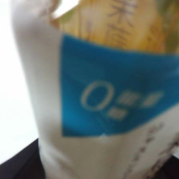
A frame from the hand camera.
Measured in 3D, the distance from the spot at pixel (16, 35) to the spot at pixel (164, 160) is 0.411 m.
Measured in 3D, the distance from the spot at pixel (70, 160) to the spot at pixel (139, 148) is 0.044 m.
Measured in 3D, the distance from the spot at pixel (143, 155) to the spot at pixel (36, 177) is 0.056 m.
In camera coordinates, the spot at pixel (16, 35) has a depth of 0.411 m.
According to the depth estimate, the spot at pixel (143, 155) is 0.095 m from the camera.
